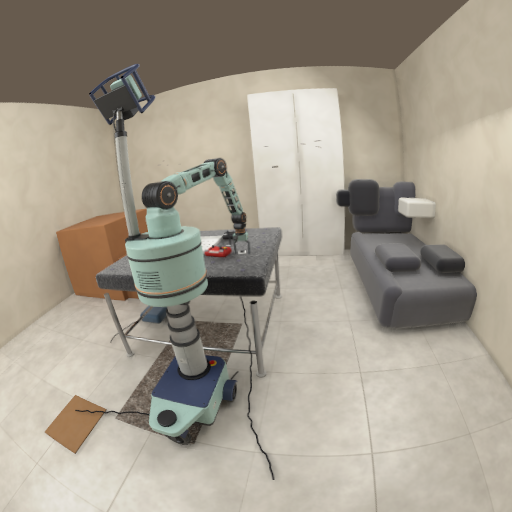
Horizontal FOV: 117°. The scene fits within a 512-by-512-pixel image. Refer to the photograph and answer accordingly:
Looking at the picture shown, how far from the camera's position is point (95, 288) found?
2.67m

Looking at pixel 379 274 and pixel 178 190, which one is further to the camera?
pixel 379 274

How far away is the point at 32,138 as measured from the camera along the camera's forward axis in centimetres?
200.7

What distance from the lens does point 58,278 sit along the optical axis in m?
2.63

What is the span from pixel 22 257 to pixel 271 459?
10.533 feet

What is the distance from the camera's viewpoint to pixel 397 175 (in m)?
3.04

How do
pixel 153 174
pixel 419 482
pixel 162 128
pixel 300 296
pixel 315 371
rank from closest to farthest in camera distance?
pixel 419 482, pixel 315 371, pixel 300 296, pixel 162 128, pixel 153 174

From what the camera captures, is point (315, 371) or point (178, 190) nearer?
point (178, 190)

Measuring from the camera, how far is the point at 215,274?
1.37m

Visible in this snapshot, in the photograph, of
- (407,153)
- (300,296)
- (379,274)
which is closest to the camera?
(379,274)

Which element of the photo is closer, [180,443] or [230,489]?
[230,489]

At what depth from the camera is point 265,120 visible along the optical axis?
9.564 feet

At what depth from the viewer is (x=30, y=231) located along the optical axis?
217.7 centimetres

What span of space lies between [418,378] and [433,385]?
0.12m

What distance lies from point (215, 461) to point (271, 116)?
11.301 feet

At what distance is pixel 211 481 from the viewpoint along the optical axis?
2.743ft

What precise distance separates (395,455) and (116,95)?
82.12 inches

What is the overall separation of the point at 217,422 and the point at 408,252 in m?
2.03

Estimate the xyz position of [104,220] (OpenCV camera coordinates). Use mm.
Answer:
(-1825, -428, 2622)

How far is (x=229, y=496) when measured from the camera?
75.9 cm

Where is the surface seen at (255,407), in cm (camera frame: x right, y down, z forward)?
(-0.3, 88.4, 128.1)

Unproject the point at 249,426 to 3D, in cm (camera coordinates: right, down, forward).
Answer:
(-3.6, 93.4, 115.5)

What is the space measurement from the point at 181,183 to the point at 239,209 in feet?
1.69
